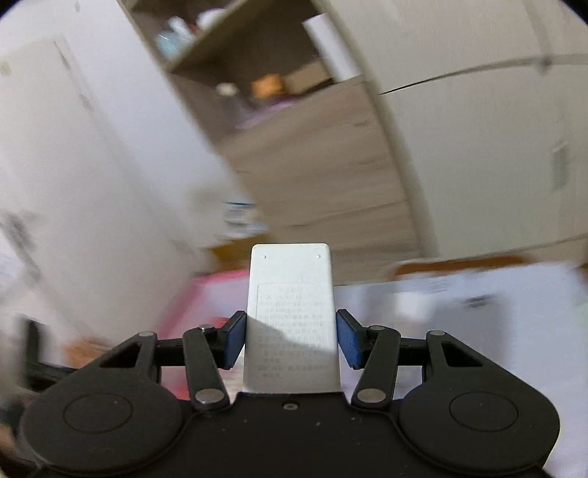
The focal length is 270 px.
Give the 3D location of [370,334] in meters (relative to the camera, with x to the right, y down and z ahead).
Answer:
(0.031, 0.030, 0.099)

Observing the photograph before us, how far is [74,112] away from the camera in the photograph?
3.300 feet

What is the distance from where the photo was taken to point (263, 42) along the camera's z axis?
0.691m

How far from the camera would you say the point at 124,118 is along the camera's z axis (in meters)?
1.186

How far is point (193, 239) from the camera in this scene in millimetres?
1685

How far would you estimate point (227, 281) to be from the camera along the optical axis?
15.36 inches

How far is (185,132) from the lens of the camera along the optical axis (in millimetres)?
1155

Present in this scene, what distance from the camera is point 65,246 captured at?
0.989m

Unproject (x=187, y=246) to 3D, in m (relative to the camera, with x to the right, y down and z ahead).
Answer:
(-0.643, -0.063, 1.638)

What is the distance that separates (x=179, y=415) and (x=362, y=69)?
59.2 cm

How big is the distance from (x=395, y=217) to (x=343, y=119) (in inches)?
10.56

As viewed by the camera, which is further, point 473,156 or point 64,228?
point 64,228

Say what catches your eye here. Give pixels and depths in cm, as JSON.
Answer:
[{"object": "white remote", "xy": [290, 316], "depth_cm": 13.0}]

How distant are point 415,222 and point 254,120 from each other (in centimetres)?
46.6

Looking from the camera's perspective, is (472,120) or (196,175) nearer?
(472,120)

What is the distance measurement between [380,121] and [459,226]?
11.70 inches

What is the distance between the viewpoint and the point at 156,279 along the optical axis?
1424 mm
